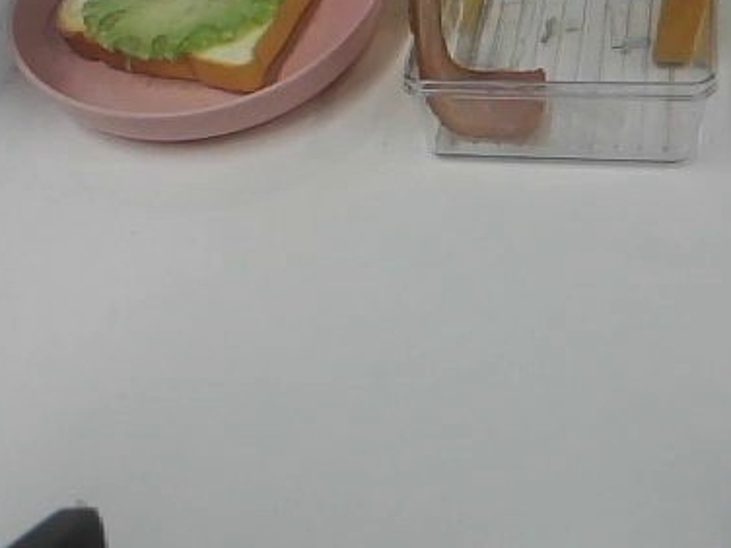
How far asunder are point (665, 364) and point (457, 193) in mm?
127

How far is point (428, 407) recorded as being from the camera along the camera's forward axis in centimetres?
37.9

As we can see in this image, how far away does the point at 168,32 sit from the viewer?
504mm

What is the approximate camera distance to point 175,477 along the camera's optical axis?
379mm

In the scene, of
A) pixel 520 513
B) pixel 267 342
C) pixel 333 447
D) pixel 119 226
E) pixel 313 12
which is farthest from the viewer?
pixel 313 12

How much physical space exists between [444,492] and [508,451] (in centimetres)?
2.9

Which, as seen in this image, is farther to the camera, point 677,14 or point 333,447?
point 677,14

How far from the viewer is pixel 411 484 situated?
36.0 cm

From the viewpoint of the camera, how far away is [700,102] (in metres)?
0.40

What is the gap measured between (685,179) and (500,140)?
0.08 meters

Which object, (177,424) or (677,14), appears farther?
(677,14)

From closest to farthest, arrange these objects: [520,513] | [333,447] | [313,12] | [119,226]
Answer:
1. [520,513]
2. [333,447]
3. [119,226]
4. [313,12]

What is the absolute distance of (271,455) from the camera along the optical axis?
378 millimetres

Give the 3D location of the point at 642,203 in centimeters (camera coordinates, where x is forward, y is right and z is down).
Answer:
(42.4, 12.2, -3.1)

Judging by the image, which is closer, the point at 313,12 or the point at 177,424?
the point at 177,424

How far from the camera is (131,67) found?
1.689 feet

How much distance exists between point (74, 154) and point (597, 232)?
0.869 feet

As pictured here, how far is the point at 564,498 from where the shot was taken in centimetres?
34.6

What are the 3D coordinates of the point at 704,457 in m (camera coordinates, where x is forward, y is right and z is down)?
(0.346, 0.123, 0.067)

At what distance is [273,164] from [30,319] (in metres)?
0.13

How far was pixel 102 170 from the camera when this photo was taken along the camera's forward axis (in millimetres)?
493

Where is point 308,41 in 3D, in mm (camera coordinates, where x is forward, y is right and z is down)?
(520, -30, -122)

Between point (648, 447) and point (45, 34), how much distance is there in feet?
1.27
